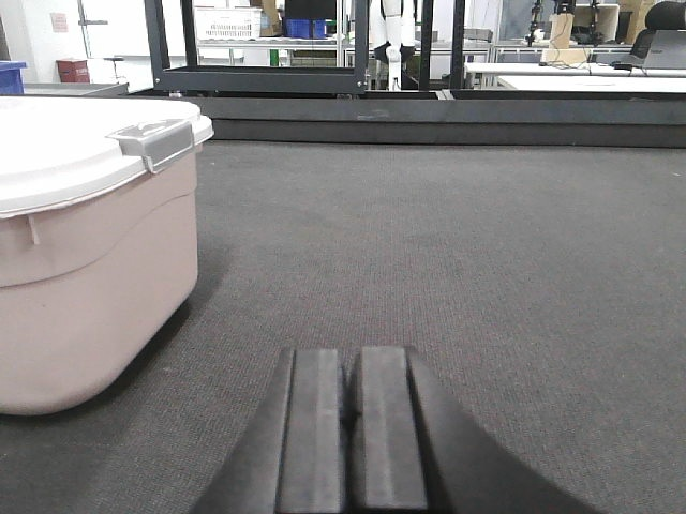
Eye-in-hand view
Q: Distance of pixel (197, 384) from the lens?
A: 338 millimetres
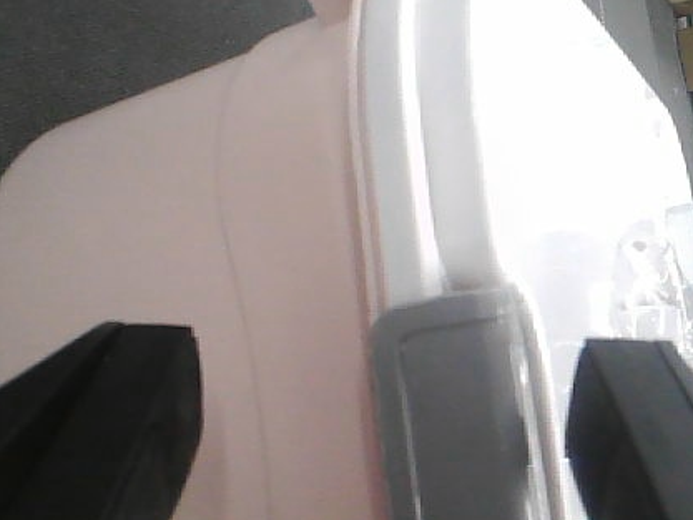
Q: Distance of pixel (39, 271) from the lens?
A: 197 millimetres
